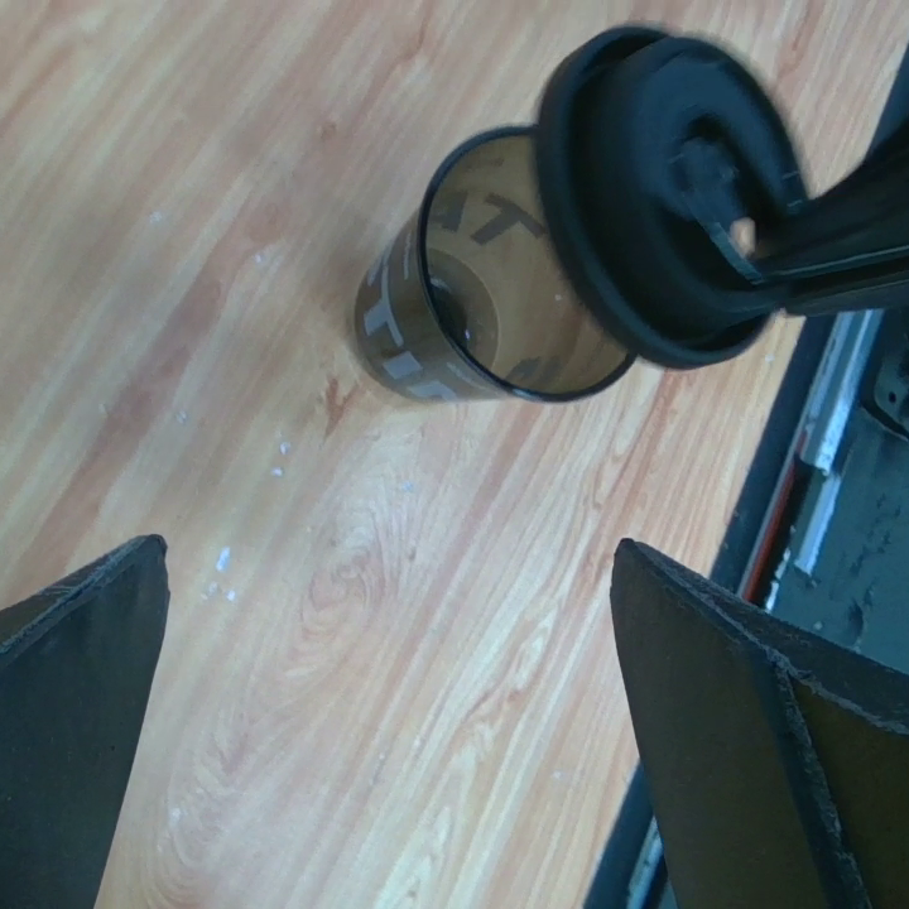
How far in front of the end effector tip, along its axis, is the black lid? No need to be exact.
Answer: 97 millimeters
Does the ray from the fingers go within 44 millimeters of the black lid? Reply YES or NO.
Answer: NO
